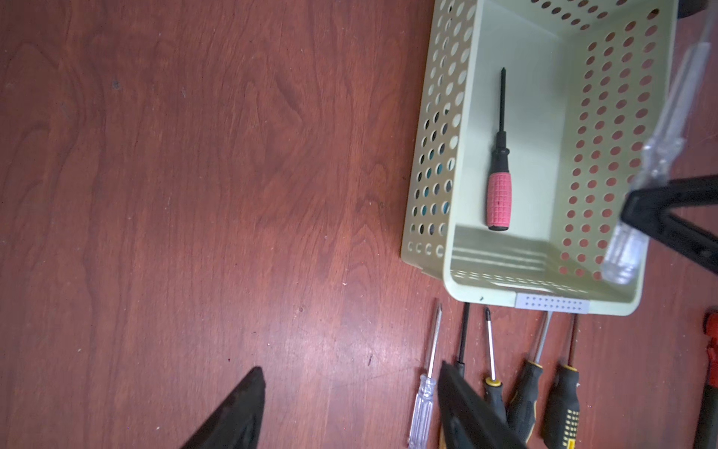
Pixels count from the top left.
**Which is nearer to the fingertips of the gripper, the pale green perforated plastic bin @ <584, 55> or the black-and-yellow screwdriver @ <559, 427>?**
the black-and-yellow screwdriver

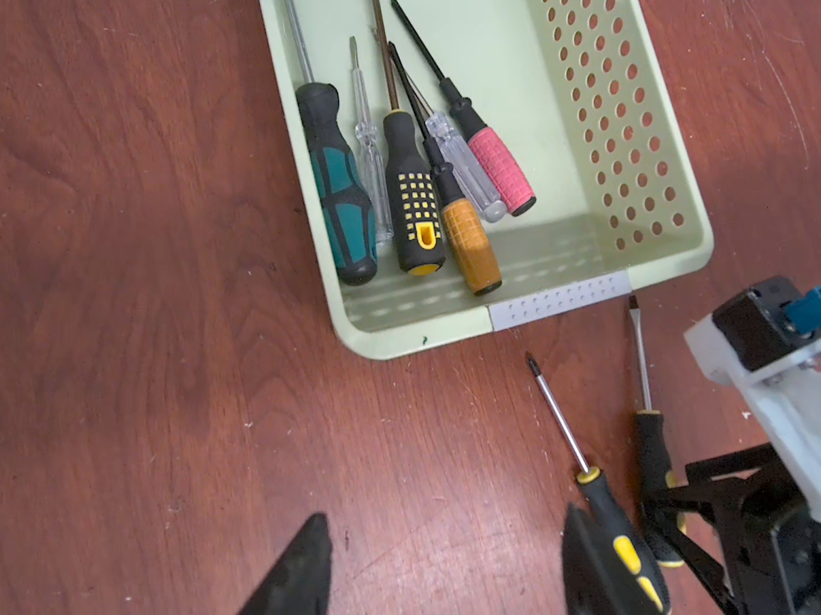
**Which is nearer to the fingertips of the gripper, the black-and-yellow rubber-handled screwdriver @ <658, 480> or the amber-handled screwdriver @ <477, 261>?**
the amber-handled screwdriver

